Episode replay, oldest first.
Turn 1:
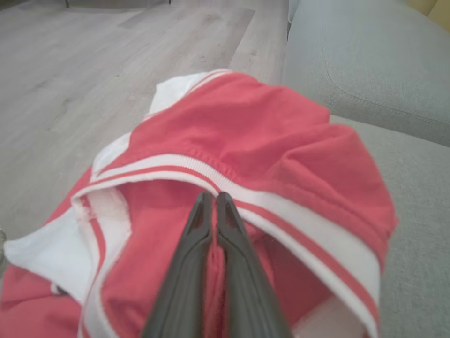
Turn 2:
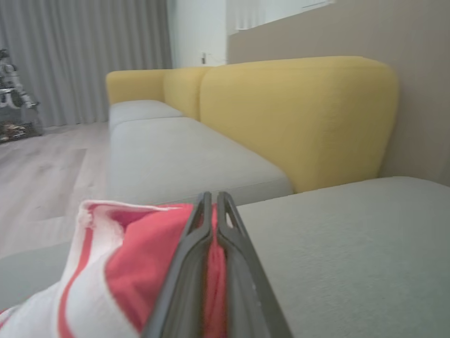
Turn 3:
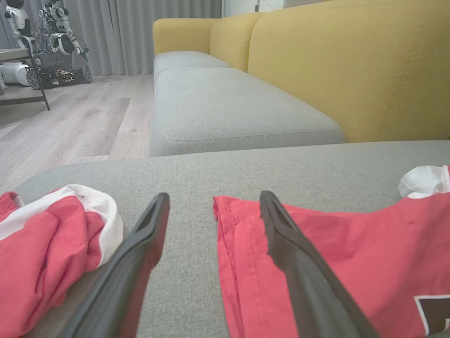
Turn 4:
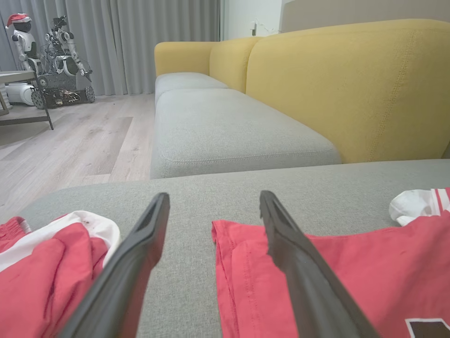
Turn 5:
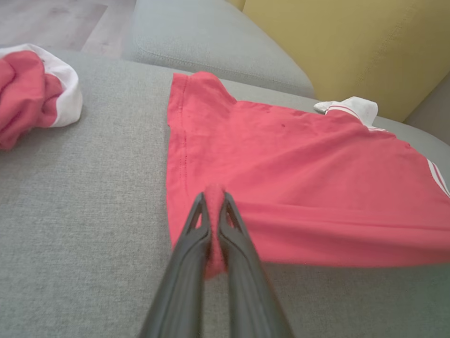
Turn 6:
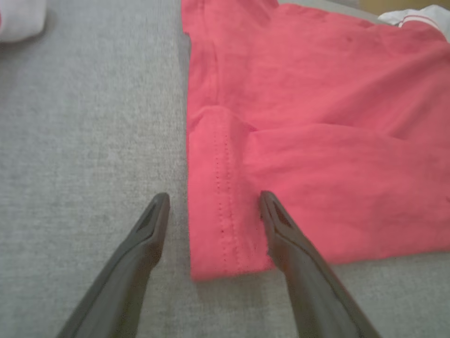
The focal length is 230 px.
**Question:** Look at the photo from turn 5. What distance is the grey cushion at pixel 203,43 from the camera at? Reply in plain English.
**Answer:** Somewhere near 61.4 cm.

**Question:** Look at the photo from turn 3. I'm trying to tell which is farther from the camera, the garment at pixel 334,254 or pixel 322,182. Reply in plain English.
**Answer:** Pixel 322,182 is further.

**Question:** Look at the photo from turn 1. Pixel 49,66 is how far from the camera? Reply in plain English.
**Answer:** 96.7 cm.

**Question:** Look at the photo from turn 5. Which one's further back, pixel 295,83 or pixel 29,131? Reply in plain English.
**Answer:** Pixel 295,83, I'd say.

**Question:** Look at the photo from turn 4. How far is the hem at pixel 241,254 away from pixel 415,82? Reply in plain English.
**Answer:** Just about 65.8 cm.

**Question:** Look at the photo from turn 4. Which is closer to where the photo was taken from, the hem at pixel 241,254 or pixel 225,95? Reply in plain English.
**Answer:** The hem at pixel 241,254, by the look of it.

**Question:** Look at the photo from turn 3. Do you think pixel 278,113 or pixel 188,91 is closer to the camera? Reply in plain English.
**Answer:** Pixel 278,113 is closer.

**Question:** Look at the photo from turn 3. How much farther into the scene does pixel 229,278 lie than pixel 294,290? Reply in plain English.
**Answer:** 12.7 cm behind.

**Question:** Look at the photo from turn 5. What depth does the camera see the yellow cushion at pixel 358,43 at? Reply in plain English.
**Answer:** 65.5 cm or so.

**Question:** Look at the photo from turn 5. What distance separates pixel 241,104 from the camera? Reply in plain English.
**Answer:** Roughly 33.5 cm from the viewpoint.

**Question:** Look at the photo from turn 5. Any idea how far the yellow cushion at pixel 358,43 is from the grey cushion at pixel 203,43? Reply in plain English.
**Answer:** 43.2 cm

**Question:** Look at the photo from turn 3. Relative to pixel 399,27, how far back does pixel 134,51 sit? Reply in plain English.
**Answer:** Approximately 264.1 cm.

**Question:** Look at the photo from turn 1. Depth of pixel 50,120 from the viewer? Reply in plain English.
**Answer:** I'd estimate 74.7 cm.

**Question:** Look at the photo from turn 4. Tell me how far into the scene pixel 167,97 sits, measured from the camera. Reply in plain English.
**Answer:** 128.8 cm from the camera.

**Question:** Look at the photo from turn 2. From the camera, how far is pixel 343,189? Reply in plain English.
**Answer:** Roughly 59.7 cm.

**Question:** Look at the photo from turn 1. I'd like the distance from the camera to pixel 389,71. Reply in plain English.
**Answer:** Roughly 45.7 cm.

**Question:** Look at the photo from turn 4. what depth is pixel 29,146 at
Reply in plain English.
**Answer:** 151.7 cm from the camera.

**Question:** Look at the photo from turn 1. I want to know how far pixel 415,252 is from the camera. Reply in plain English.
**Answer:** Around 16.9 cm.

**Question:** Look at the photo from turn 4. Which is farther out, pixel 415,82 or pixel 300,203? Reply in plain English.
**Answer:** Pixel 415,82.

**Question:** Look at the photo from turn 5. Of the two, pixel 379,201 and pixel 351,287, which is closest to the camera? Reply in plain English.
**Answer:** Should be pixel 351,287.

